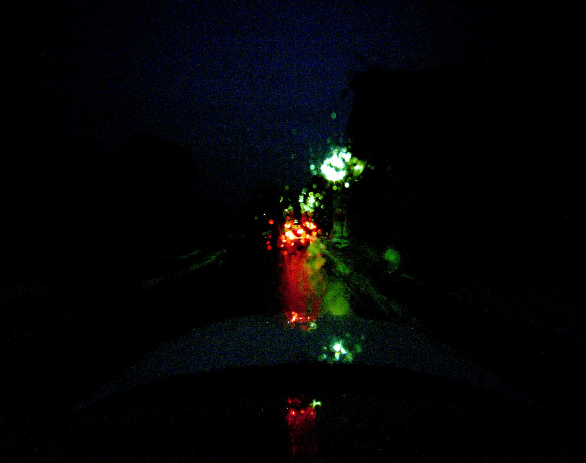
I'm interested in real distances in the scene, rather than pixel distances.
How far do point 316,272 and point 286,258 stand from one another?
164 inches

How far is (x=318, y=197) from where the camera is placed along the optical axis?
52514 mm

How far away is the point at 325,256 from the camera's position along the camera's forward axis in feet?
40.1

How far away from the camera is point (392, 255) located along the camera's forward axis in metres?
7.39

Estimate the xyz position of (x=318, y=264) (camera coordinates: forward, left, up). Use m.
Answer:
(9.97, -0.97, -1.53)

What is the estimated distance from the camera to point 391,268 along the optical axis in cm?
738

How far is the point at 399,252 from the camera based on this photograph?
24.1 feet

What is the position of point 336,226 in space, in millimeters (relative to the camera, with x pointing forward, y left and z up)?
(26400, -4811, 434)

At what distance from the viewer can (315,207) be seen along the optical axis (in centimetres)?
5361

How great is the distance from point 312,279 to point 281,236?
10706 millimetres

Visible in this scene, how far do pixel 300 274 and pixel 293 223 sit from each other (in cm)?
4723

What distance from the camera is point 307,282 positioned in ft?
22.5

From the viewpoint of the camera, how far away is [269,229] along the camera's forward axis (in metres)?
51.6

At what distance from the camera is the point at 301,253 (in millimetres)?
14037

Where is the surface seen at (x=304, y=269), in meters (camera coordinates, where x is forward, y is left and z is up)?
(8.78, -0.29, -1.56)

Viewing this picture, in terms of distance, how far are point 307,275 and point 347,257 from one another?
4149 millimetres
